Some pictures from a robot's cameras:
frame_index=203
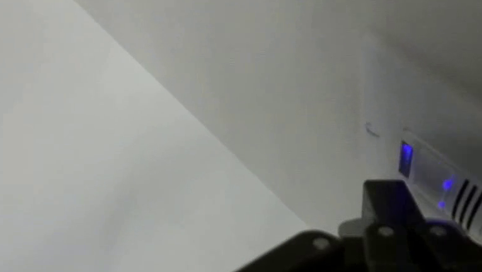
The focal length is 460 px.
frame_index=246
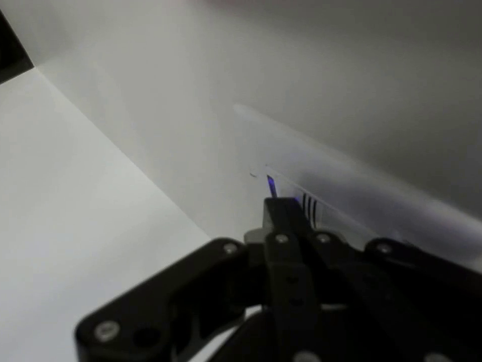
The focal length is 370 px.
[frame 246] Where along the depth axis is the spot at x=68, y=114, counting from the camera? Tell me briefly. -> Looks like 60.0 cm.
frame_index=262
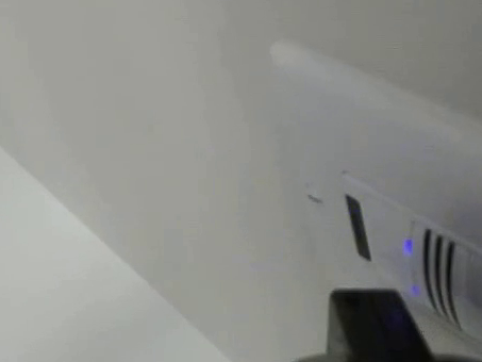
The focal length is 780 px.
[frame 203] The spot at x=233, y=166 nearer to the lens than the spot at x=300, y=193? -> no
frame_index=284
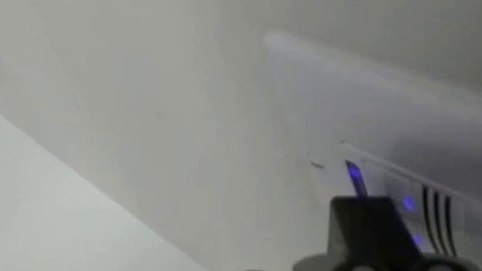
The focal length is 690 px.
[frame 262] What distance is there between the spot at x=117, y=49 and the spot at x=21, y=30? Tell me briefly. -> Straight line: 10.3 cm.
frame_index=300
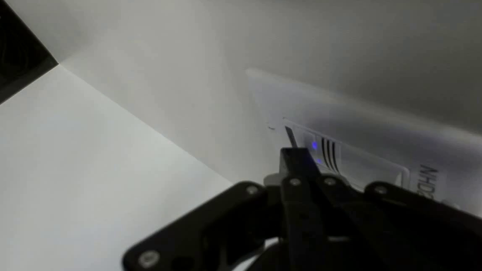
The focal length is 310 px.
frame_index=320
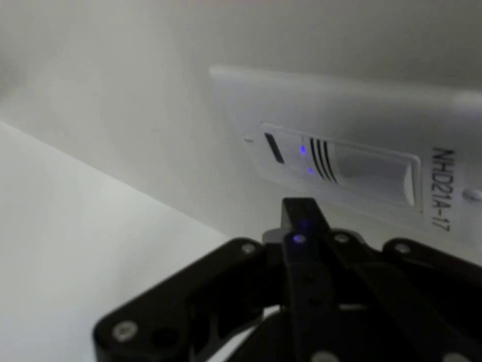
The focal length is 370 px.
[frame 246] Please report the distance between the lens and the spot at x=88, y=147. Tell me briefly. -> Maybe 52.3 cm.
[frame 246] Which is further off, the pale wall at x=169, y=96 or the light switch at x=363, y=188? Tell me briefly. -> The pale wall is further.
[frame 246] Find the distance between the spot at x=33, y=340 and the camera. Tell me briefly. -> Somewhere near 32.8 cm.
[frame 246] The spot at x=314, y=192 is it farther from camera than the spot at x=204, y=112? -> no
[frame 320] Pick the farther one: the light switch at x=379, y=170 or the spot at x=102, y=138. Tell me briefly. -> Farther: the spot at x=102, y=138
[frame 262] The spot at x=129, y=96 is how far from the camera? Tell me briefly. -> Roughly 27.6 cm from the viewpoint.
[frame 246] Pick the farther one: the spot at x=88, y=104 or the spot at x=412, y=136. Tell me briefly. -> That's the spot at x=88, y=104.
